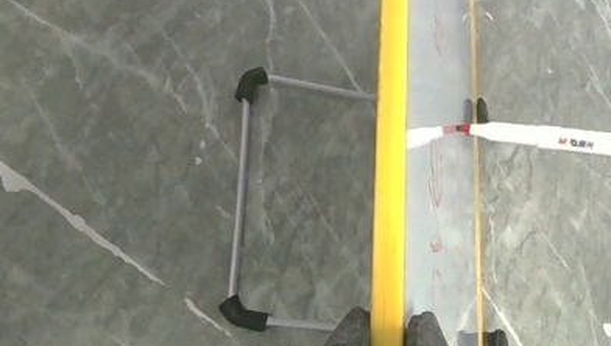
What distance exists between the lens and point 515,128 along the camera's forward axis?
0.28m

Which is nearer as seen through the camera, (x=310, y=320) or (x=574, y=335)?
(x=310, y=320)

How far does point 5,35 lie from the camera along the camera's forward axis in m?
0.39

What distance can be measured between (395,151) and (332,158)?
0.29m

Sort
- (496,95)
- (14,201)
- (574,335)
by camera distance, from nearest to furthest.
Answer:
(14,201) → (574,335) → (496,95)

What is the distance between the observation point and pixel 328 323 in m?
0.38

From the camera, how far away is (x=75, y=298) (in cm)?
34.1

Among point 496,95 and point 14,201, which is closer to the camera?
point 14,201

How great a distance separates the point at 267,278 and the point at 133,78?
0.13 metres

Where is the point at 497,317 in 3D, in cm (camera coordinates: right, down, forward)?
(12.7, 9.5, 42.3)

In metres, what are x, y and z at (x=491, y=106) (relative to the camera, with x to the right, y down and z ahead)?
(0.141, -0.050, 0.500)

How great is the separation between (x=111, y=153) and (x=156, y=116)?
0.03 meters

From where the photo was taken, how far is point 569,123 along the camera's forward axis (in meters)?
0.53

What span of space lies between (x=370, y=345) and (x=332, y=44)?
0.37 meters

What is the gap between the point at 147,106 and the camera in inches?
15.63

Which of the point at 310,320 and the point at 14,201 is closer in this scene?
the point at 14,201

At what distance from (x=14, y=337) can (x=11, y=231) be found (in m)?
0.05

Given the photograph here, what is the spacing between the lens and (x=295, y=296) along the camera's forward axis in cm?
38.1

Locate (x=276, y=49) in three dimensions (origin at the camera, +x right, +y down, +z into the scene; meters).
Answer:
(-0.016, -0.077, 0.447)

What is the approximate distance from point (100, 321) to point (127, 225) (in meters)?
0.05

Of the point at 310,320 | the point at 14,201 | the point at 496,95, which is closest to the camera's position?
the point at 14,201

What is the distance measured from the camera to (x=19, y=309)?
0.33 metres

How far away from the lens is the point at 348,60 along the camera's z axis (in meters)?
0.47
